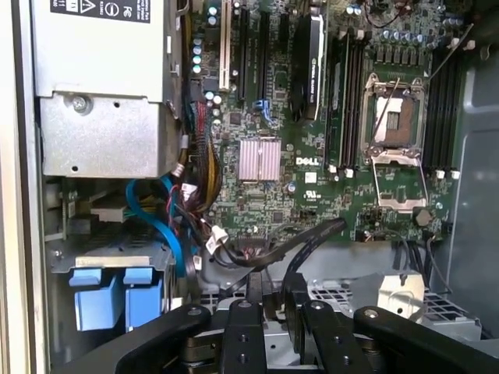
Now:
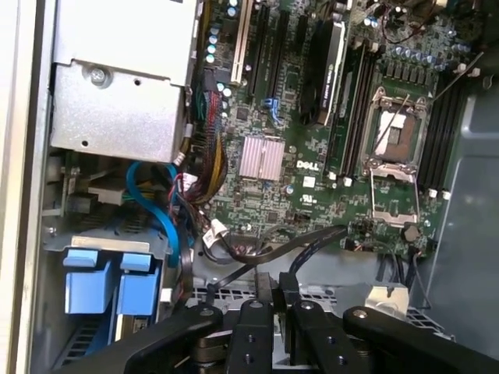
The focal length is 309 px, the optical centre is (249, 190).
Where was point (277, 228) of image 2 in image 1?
[284, 227]
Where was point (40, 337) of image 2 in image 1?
[59, 357]
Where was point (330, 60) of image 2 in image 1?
[313, 54]
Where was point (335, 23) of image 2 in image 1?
[313, 17]
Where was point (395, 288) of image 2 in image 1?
[408, 276]
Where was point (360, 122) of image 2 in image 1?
[356, 112]
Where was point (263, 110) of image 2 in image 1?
[255, 112]
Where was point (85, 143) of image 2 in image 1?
[75, 168]
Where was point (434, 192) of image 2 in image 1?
[442, 172]
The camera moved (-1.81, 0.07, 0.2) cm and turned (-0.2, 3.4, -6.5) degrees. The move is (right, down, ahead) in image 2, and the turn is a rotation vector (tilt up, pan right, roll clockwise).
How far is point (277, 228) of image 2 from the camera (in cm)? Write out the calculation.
In image 1: (284, 227)
Lens distortion: small
Without the rotation = (284, 227) rotated by (0.2, -3.4, 6.5) degrees = (261, 228)
Parallax in x = 261 − 277 = -16 px
Pixels from centre = 261 − 249 = 12 px
Depth = (focal length × move right − pixels from centre × move ahead) / parallax = (309 × (-1.81) − 12 × 0.2) / (-16) = (-559.29 − 2.4) / (-16) = -561.69 / (-16) = 35.1 cm
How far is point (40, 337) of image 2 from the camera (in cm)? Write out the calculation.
In image 1: (59, 357)
Lens distortion: small
Without the rotation = (59, 357) rotated by (0.2, -3.4, 6.5) degrees = (14, 338)
Parallax in x = 14 − 40 = -26 px
Pixels from centre = 14 − 249 = -235 px
Depth = (focal length × move right − pixels from centre × move ahead) / parallax = (309 × (-1.81) − (-235) × 0.2) / (-26) = (-559.29 − (-47)) / (-26) = -512.29 / (-26) = 19.7 cm
